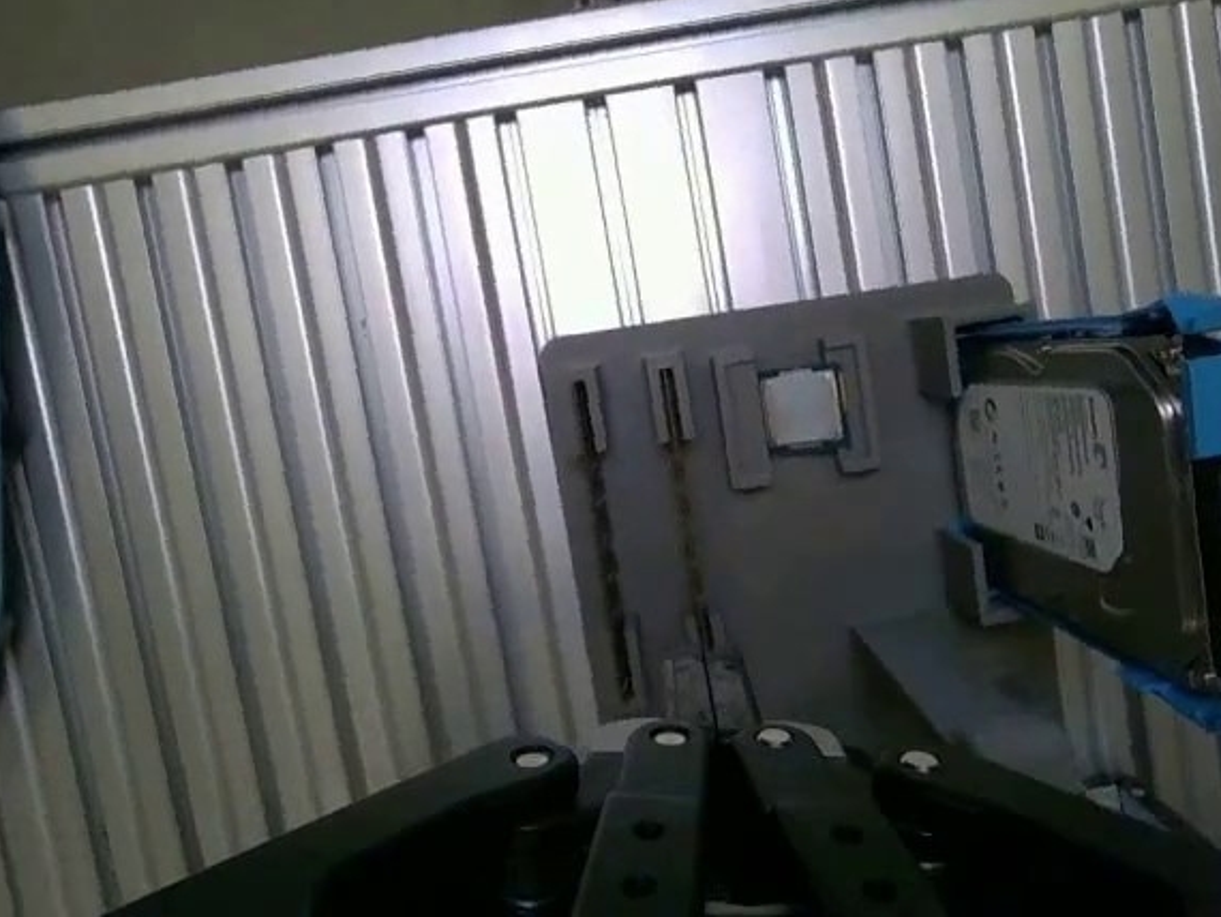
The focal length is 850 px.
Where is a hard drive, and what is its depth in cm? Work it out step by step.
Pixel: (1108, 530)
Edges: (1094, 336), (1119, 659)
Apparent size = √((1119 − 1094)² + (659 − 336)²) = 324 px
Actual size ≈ 10.1 cm
Distance from the camera = focal length × actual size / apparent size = 850 × 10.1 / 324 = 26.5 cm
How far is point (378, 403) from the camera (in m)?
0.37
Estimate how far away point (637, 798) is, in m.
0.09
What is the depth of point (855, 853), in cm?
8.3
